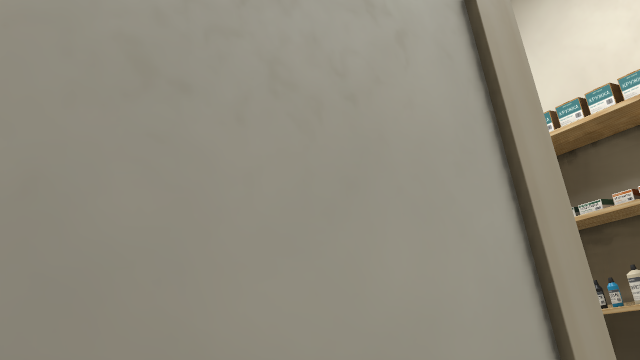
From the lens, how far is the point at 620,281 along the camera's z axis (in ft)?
8.368

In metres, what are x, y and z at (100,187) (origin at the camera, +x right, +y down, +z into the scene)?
(-0.118, 0.004, 0.288)

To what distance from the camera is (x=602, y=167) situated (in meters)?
2.635

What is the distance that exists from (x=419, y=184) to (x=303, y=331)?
0.543ft

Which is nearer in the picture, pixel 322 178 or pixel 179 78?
pixel 179 78

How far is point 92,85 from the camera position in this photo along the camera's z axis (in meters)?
0.303

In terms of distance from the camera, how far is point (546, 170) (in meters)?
0.528

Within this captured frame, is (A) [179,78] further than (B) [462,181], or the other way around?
(B) [462,181]

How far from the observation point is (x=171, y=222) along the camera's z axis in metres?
0.305

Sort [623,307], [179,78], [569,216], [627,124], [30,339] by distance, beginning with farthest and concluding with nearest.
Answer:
[627,124] > [623,307] > [569,216] > [179,78] > [30,339]

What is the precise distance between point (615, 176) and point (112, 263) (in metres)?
2.767

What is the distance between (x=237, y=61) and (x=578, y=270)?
0.369m

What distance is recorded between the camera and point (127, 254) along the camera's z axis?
285mm

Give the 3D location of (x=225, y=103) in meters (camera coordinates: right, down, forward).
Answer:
(-0.062, -0.050, 0.352)

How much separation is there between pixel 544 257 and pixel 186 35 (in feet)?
1.178

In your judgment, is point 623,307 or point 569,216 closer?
point 569,216

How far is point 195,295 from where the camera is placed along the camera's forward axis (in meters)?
0.300

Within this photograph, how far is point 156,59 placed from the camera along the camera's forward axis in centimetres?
33.3

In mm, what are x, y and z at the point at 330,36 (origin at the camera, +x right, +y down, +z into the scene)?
(8, -115, 431)

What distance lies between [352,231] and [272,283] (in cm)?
7.7

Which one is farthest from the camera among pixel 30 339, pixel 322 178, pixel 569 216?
pixel 569 216

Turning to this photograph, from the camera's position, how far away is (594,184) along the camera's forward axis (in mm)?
2664

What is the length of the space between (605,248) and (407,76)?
2.545m
